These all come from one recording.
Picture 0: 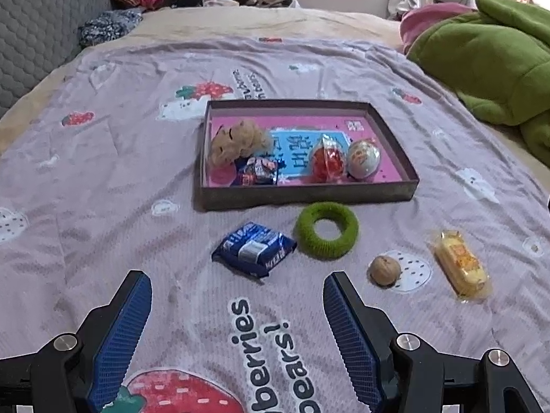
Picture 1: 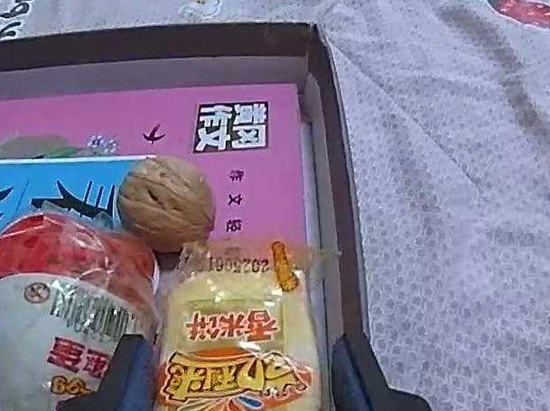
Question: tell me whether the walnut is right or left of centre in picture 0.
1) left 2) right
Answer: 2) right

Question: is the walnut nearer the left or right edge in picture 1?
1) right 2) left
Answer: 2) left

